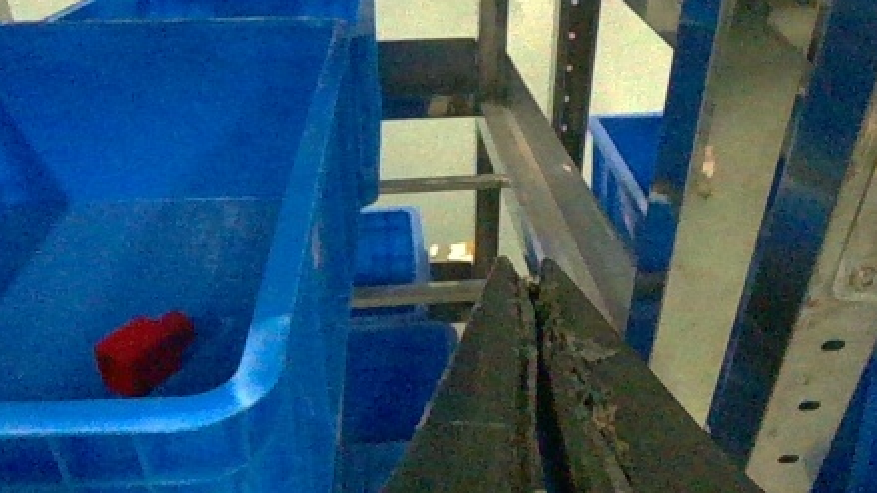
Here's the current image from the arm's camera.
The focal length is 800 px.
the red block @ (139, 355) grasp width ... 4.3 centimeters
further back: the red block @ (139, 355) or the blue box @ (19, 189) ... the blue box
